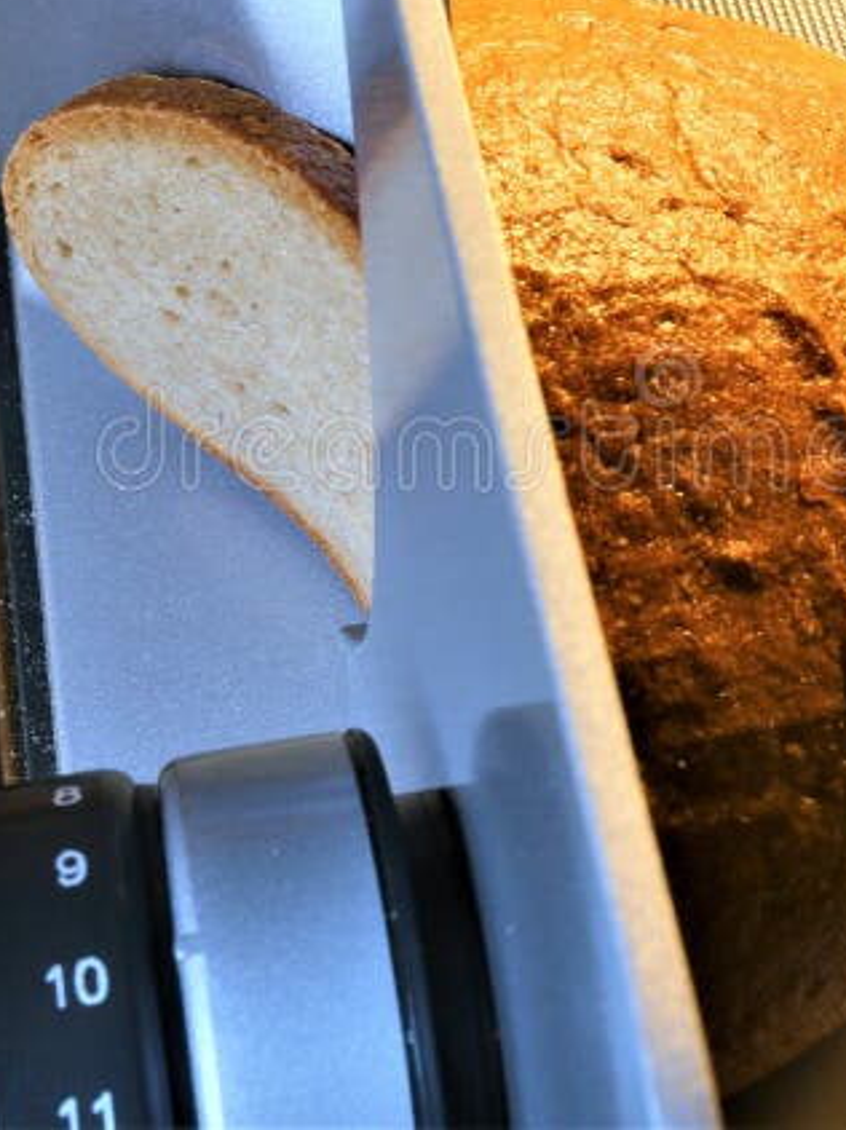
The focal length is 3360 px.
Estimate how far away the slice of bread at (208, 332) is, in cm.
50.5
